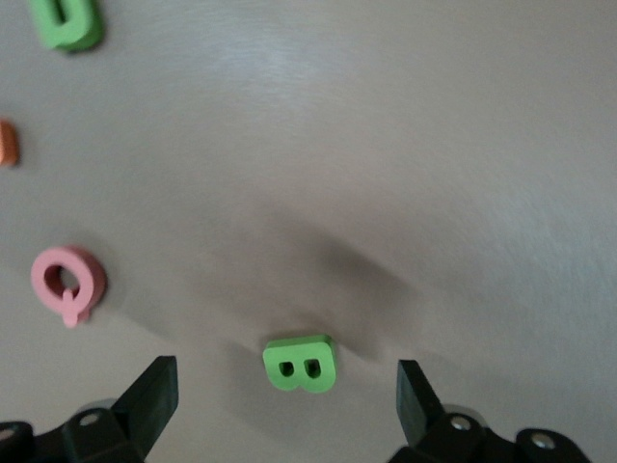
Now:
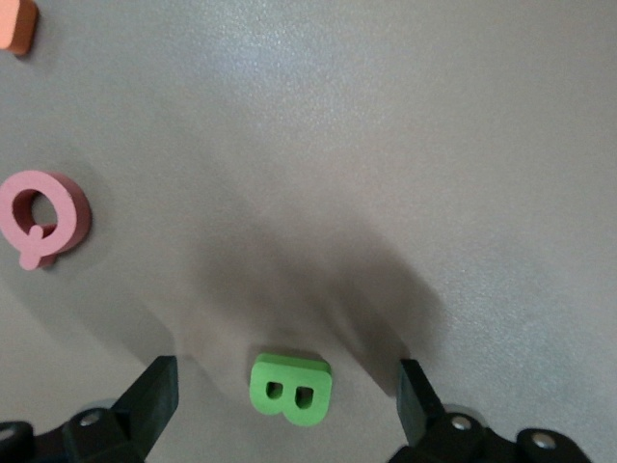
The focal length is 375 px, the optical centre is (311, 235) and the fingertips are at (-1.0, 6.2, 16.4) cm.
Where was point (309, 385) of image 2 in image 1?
[313, 357]
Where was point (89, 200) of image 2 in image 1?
[97, 259]
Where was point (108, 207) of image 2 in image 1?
[114, 261]
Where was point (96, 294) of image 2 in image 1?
[129, 329]
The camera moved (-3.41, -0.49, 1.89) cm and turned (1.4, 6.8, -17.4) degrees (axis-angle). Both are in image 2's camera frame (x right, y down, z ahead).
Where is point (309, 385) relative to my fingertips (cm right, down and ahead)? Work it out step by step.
Match in image 1: (313, 357)
Lens distortion: small
Corrected for the turn = (313, 357) rotated by (-1.4, -6.8, 17.4) degrees = (230, 357)
Shift in x = 230 - 309 = -79 px
Pixels from centre = 230 - 311 = -81 px
Depth = (focal length × move right - pixels from centre × move ahead) / shift = (375 × (-3.41) - (-81) × 1.89) / (-79) = (-1278.75 - (-153.09)) / (-79) = -1125.66 / (-79) = 14.2 cm
Right of the camera = (x - centre x) × depth / focal length = (309 - 311) × 14.2 / 375 = -0.1 cm
Down from the camera = (y - centre y) × depth / focal length = (385 - 235) × 14.2 / 375 = 5.7 cm
From the fingertips = (right, down, depth) - fingertips = (-0.1, 5.7, 14.2) - (-1.0, 6.2, 16.4) = (0.9, -0.5, -2.2) cm
Would the fingertips close on that exact spot? yes
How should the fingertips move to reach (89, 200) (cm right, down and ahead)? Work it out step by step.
Match in image 1: (97, 259)
Lens distortion: small
Corrected for the turn = (97, 259) rotated by (-1.4, -6.8, 17.4) degrees = (36, 193)
Shift in x = 36 - 89 = -53 px
Pixels from centre = 36 - 311 = -275 px
Depth = (focal length × move right - pixels from centre × move ahead) / shift = (375 × (-3.41) - (-275) × 1.89) / (-53) = (-1278.75 - (-519.75)) / (-53) = -759 / (-53) = 14.3 cm
Right of the camera = (x - centre x) × depth / focal length = (89 - 311) × 14.3 / 375 = -8.5 cm
Down from the camera = (y - centre y) × depth / focal length = (200 - 235) × 14.3 / 375 = -1.3 cm
From the fingertips = (right, down, depth) - fingertips = (-8.5, -1.3, 14.3) - (-1.0, 6.2, 16.4) = (-7.5, -7.5, -2.1) cm
Would the fingertips close on that exact spot? no
